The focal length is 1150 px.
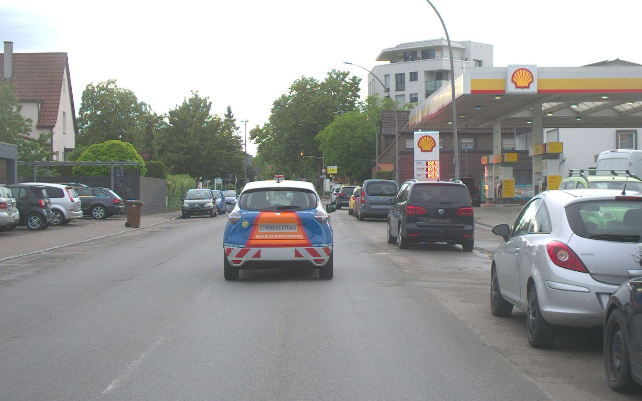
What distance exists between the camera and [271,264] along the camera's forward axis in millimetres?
16823

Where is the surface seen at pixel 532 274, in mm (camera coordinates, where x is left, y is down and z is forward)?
(-2005, 724, 10759)

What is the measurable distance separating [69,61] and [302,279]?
6376cm

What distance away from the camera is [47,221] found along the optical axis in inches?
1530

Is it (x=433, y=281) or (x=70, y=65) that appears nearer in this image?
(x=433, y=281)

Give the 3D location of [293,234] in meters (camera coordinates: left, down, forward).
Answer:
(0.37, 0.55, 16.88)

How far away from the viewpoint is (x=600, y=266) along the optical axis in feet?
32.5

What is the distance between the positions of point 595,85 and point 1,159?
25272 mm

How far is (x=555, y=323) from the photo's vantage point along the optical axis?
33.1 feet

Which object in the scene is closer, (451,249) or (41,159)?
(451,249)

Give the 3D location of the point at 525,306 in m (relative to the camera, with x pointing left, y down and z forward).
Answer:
(-2.09, 1.11, 11.56)

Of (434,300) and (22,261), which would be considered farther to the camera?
(22,261)

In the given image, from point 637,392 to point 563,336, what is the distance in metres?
2.05

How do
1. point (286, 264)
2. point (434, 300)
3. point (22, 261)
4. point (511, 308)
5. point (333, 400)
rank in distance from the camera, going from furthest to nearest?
point (22, 261), point (286, 264), point (434, 300), point (511, 308), point (333, 400)

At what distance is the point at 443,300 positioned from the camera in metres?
14.7

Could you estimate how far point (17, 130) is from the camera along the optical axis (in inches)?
2335

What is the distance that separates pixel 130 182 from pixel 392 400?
50.8m

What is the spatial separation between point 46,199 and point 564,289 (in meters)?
31.1

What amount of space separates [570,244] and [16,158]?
150 ft

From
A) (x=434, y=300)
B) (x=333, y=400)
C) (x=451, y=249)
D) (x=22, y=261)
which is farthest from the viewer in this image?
(x=451, y=249)

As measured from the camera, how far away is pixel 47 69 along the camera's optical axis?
255ft

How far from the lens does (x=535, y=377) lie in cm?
885

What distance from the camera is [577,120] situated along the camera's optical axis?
6685cm
